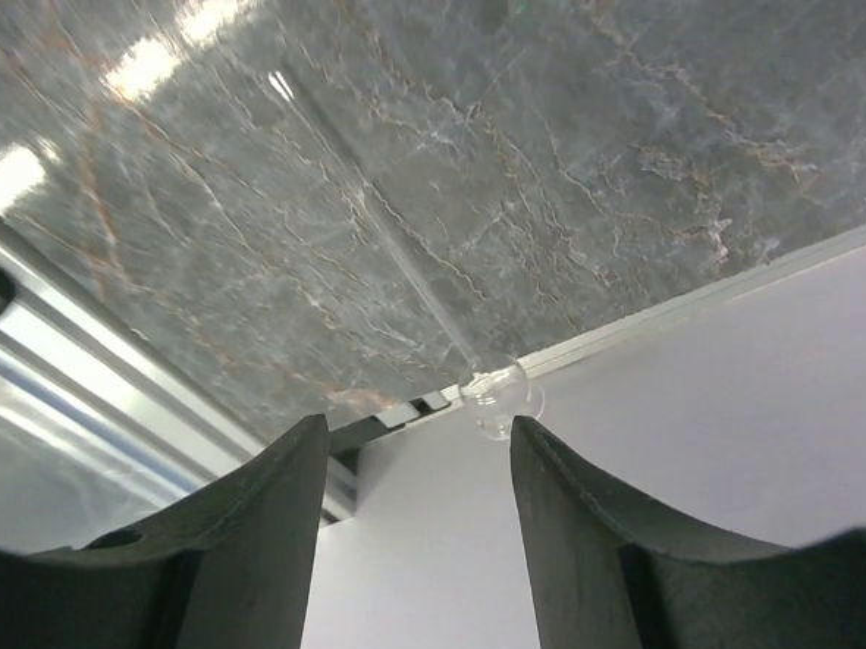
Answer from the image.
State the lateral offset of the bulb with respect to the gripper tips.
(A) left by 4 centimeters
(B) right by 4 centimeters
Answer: (B)
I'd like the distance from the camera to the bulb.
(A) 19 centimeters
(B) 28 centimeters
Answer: (B)
